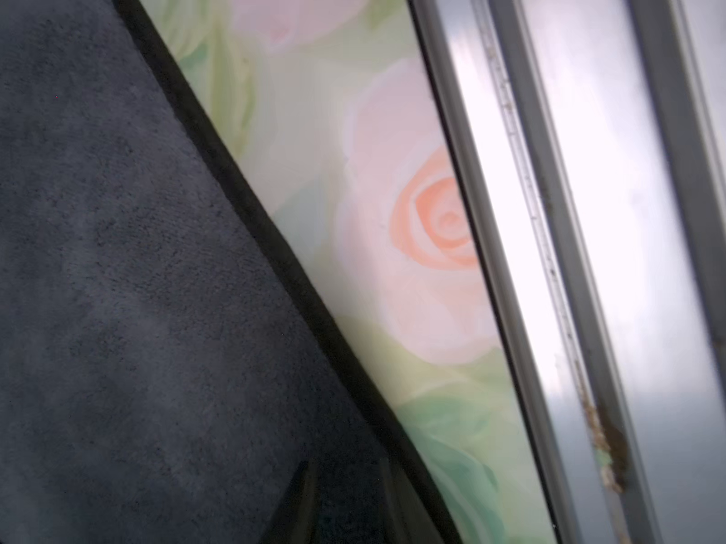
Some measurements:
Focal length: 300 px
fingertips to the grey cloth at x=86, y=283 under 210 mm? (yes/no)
Yes
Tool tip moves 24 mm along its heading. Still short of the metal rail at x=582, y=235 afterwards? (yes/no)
No
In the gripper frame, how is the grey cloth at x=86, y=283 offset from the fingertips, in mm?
Measured from the fingertips in the gripper frame, the grey cloth at x=86, y=283 lies 109 mm left, 31 mm up and 50 mm forward.
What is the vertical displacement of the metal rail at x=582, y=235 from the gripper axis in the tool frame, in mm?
For the arm to point straight at the metal rail at x=582, y=235, its up/down shift in the gripper's own frame is 63 mm up.
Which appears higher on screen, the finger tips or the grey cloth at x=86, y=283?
In the photo, the grey cloth at x=86, y=283 appears higher than the finger tips.
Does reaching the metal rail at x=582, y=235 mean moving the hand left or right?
The metal rail at x=582, y=235 lies to the gripper's right.
